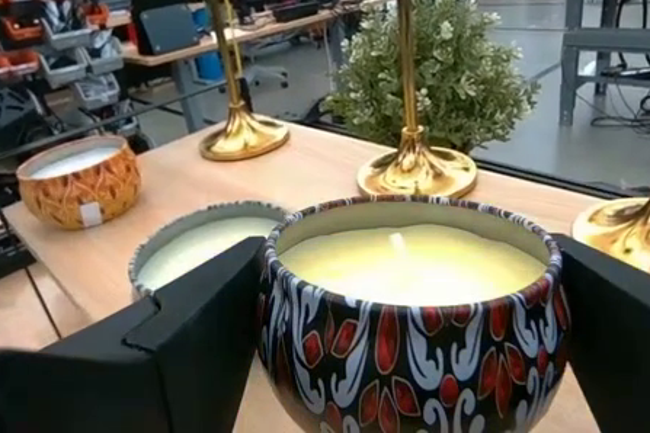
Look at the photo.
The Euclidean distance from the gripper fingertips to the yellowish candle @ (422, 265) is 0.4 inches.
